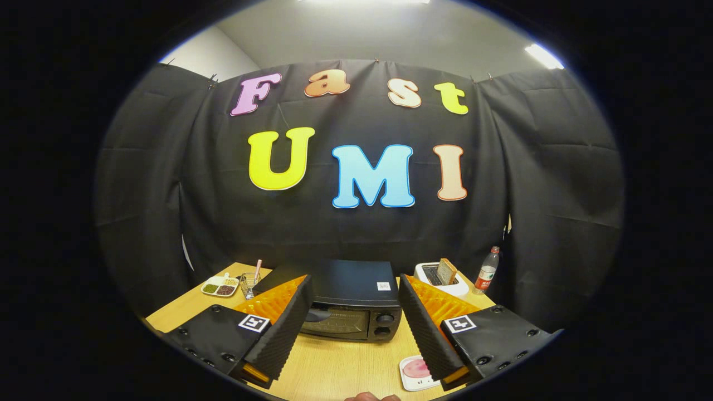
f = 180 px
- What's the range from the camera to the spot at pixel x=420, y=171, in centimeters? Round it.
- The distance from the camera to the spot at pixel x=420, y=171 is 74 cm.
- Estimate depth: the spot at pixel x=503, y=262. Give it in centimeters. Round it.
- The depth of the spot at pixel x=503, y=262 is 73 cm.
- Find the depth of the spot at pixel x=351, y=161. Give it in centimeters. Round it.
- The spot at pixel x=351, y=161 appears at a camera distance of 72 cm.
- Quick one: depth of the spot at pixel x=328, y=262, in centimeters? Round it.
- In camera coordinates, the spot at pixel x=328, y=262 has a depth of 50 cm.
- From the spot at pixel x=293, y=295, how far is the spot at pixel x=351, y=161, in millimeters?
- distance from the spot at pixel x=293, y=295 to the spot at pixel x=351, y=161 is roughly 675 mm
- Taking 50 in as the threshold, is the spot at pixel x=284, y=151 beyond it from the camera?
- no
